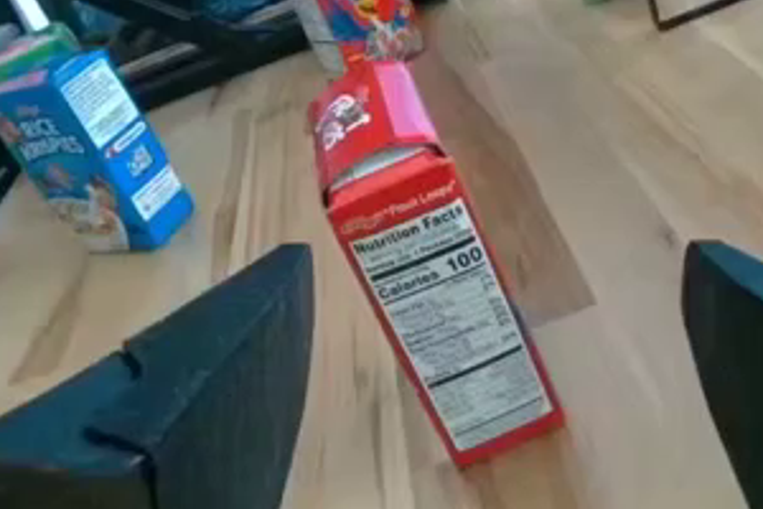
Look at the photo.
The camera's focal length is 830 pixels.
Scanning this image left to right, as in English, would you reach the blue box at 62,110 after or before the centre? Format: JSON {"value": "before"}
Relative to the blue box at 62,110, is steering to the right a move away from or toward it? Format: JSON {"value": "away from"}
